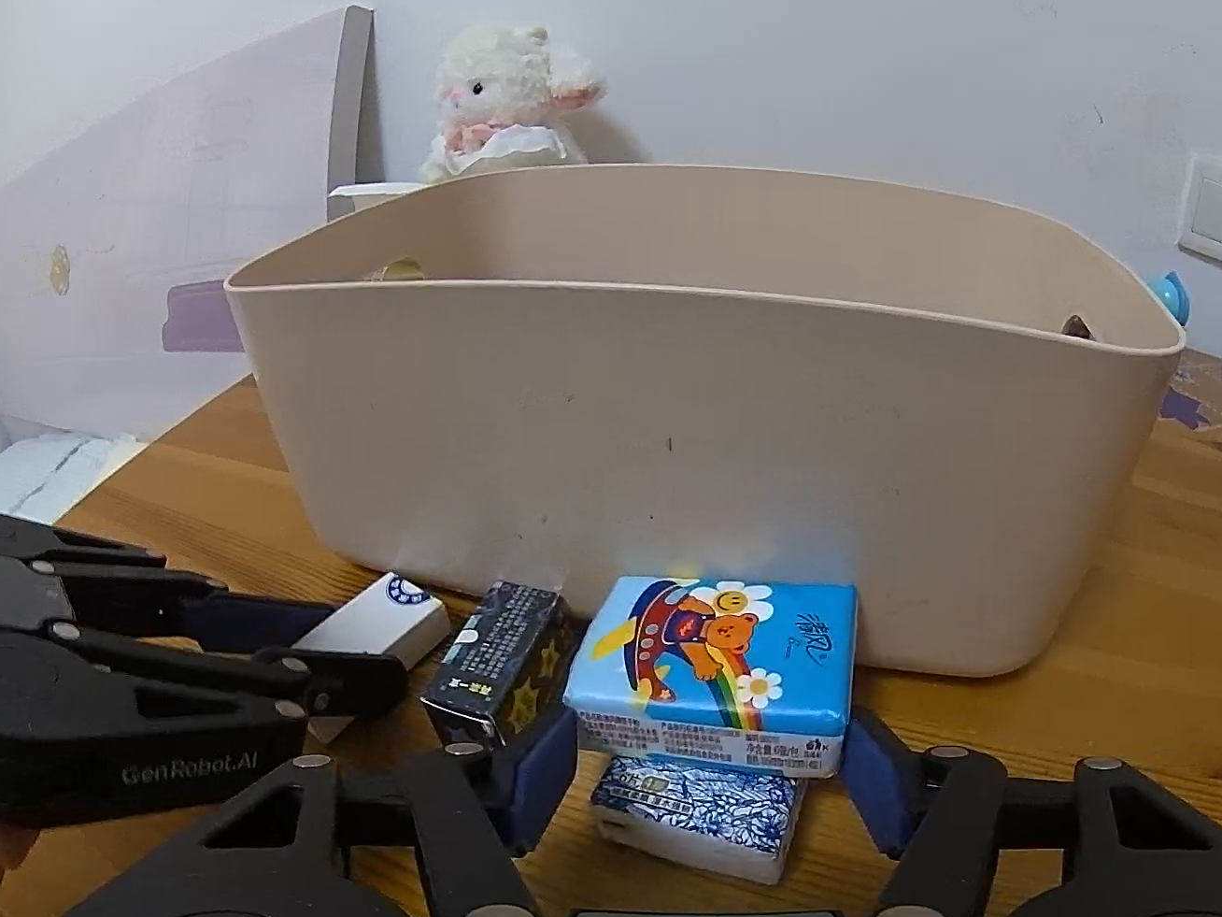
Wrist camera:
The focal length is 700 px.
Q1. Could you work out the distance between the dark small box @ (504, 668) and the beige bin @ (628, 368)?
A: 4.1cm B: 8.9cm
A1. B

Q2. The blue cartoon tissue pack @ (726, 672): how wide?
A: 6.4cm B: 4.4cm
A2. A

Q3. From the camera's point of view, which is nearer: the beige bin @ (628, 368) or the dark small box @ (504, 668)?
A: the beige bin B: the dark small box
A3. A

